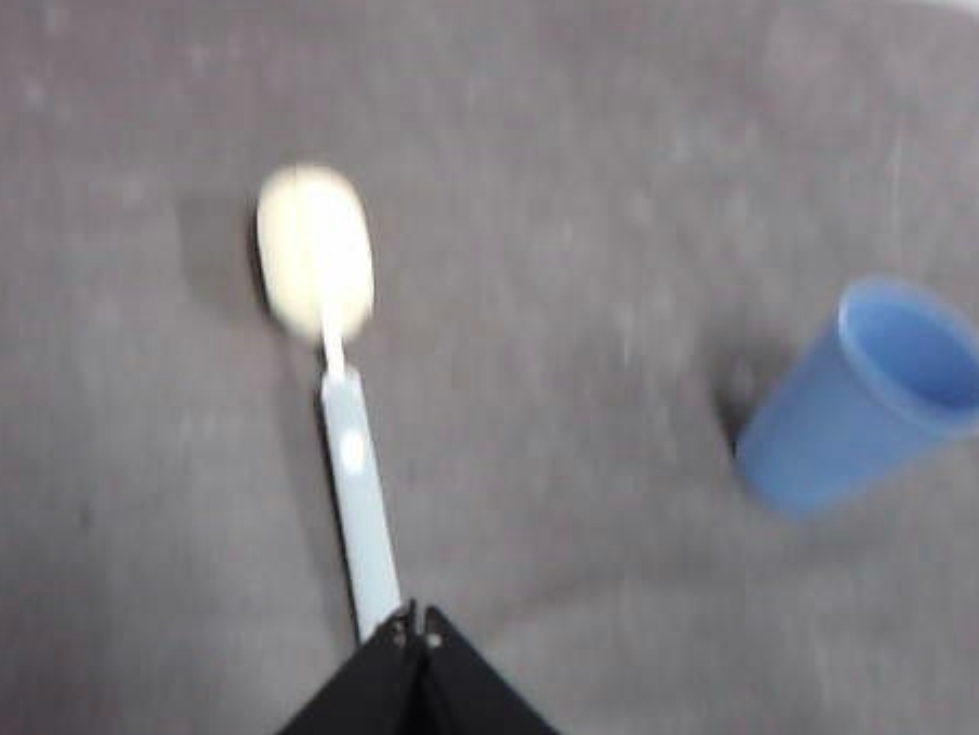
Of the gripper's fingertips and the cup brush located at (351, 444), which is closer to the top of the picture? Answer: the cup brush located at (351, 444)
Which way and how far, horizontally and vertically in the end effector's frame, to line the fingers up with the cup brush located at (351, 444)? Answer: 3 centimeters left; 8 centimeters down
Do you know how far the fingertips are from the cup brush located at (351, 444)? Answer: 30 centimeters
